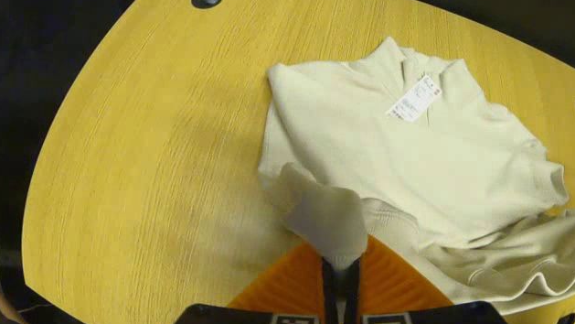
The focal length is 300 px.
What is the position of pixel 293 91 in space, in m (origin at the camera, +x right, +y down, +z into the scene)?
(0.005, -0.071, 0.254)

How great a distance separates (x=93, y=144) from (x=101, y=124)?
0.025 meters

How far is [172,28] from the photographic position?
0.294 metres

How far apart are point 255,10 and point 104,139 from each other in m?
0.236

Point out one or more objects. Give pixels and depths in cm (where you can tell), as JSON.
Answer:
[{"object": "wooden counter", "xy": [154, 145], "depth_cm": 26.1}, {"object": "white tag", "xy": [413, 98]}, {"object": "cream garment", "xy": [432, 165], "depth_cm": 24.5}]

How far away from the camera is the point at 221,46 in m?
0.288

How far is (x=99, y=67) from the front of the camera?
0.930ft

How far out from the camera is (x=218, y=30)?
0.960ft

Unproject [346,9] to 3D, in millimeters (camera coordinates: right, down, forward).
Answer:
(65, -205, 299)

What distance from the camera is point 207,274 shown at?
0.231m

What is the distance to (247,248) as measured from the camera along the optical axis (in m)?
0.236

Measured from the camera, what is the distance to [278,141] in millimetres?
254

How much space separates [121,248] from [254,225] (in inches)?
5.37

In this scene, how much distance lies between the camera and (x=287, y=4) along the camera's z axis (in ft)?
0.991

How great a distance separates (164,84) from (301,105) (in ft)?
0.485
